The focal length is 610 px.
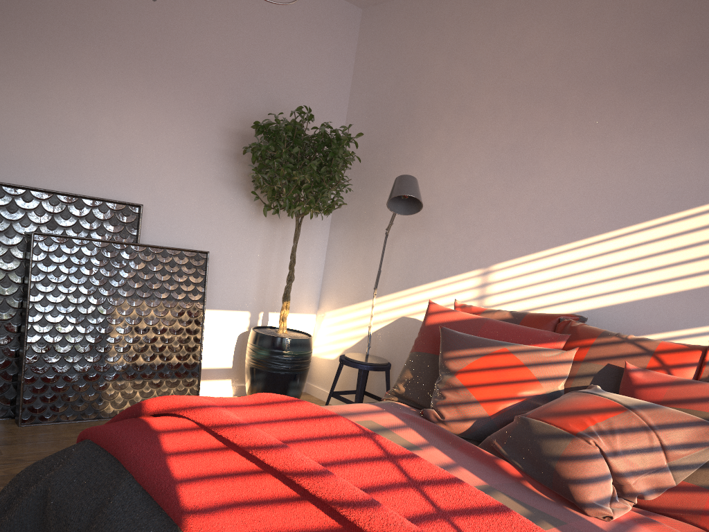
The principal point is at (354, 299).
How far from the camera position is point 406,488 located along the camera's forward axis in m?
1.64

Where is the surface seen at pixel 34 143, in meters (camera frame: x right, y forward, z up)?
(-1.71, 3.28, 0.84)

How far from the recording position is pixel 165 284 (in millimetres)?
3703

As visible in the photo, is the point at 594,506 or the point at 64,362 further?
the point at 64,362

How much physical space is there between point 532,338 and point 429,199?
142 centimetres

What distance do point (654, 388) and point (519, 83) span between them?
6.41 feet

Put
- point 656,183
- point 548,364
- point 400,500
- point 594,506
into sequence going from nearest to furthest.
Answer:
point 400,500
point 594,506
point 548,364
point 656,183

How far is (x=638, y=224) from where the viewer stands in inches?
115

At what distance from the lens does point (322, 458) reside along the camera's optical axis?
1.79 m

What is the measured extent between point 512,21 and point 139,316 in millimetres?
2761

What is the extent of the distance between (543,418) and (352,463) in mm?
774

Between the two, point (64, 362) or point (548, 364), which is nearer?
point (548, 364)

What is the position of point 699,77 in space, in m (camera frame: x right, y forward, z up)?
(1.55, 2.76, 1.00)

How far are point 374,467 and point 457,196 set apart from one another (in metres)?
2.38

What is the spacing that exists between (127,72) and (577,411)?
9.95 ft

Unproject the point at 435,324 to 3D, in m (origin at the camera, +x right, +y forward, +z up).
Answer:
(0.40, 3.06, -0.12)

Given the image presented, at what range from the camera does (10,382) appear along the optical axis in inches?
129

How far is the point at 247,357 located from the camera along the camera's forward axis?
4031 mm

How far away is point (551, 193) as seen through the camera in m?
3.29

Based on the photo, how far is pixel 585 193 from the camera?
3141 mm

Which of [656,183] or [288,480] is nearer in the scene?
[288,480]

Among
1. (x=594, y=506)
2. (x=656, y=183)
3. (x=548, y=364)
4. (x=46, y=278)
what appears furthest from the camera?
(x=46, y=278)

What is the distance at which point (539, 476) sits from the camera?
6.61 ft
